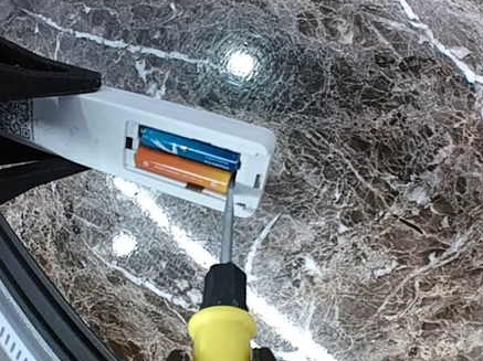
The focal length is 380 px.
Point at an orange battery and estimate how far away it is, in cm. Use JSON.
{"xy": [161, 163], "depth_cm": 15.9}
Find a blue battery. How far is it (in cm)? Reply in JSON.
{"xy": [201, 152], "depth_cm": 15.2}
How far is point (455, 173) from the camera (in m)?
0.200
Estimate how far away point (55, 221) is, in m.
0.313
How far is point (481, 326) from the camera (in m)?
0.186
